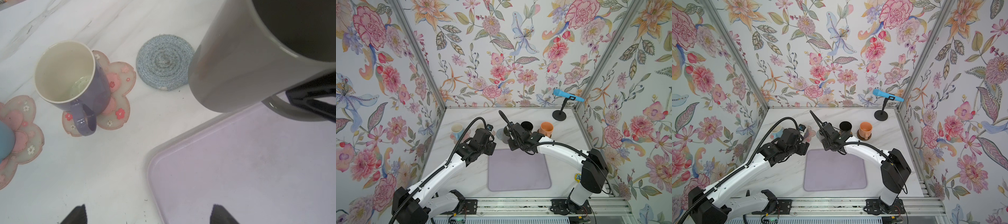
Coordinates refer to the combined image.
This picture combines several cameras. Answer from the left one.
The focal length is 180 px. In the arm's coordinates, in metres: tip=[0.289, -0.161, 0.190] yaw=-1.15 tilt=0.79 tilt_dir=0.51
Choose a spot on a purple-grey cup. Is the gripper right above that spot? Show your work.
Purple-grey cup: at (75, 83)
Going straight down, the gripper lands at: (160, 192)
Offset right in the picture ≈ -0.146 m
Offset up in the picture ≈ 0.168 m
Picture right, in the arm's axes = (cos(yaw), sin(yaw)) = (cos(-1.15), sin(-1.15)) = (0.408, -0.913)
Picture up, in the arm's axes = (-sin(yaw), cos(yaw)) = (0.913, 0.408)
Move = offset right × picture right + offset up × picture up = -0.146 × (0.408, -0.913) + 0.168 × (0.913, 0.408) = (0.094, 0.202) m
New position = tip + move = (0.289, -0.161) + (0.094, 0.202) = (0.383, 0.041) m
Distance to move = √(0.094² + 0.202²) = 0.223 m
Lined up (within 0.02 m)? 0.223 ≥ 0.02, so no
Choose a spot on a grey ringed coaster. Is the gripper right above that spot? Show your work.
Grey ringed coaster: at (163, 66)
Going straight down, the gripper lands at: (160, 192)
Offset right in the picture ≈ 0.009 m
Offset up in the picture ≈ 0.194 m
Picture right, in the arm's axes = (cos(yaw), sin(yaw)) = (cos(-1.15), sin(-1.15)) = (0.408, -0.913)
Picture up, in the arm's axes = (-sin(yaw), cos(yaw)) = (0.913, 0.408)
Move = offset right × picture right + offset up × picture up = 0.009 × (0.408, -0.913) + 0.194 × (0.913, 0.408) = (0.181, 0.071) m
New position = tip + move = (0.289, -0.161) + (0.181, 0.071) = (0.470, -0.090) m
Distance to move = √(0.181² + 0.071²) = 0.194 m
Lined up (within 0.02 m)? 0.194 ≥ 0.02, so no
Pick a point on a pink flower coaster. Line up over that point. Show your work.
Pink flower coaster: at (26, 130)
Going straight down, the gripper lands at: (160, 192)
Offset right in the picture ≈ -0.234 m
Offset up in the picture ≈ 0.092 m
Picture right, in the arm's axes = (cos(yaw), sin(yaw)) = (cos(-1.15), sin(-1.15)) = (0.408, -0.913)
Picture up, in the arm's axes = (-sin(yaw), cos(yaw)) = (0.913, 0.408)
Move = offset right × picture right + offset up × picture up = -0.234 × (0.408, -0.913) + 0.092 × (0.913, 0.408) = (-0.011, 0.251) m
New position = tip + move = (0.289, -0.161) + (-0.011, 0.251) = (0.278, 0.090) m
Distance to move = √((-0.011)² + 0.251²) = 0.251 m
Already lined up (within 0.02 m)? 0.251 ≥ 0.02, so no
